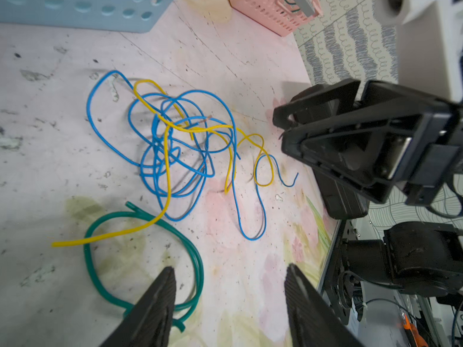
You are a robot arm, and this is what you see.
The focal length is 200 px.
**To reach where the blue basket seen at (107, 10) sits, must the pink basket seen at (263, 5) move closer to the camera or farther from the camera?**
Closer

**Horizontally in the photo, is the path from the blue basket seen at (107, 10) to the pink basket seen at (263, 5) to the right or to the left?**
Right

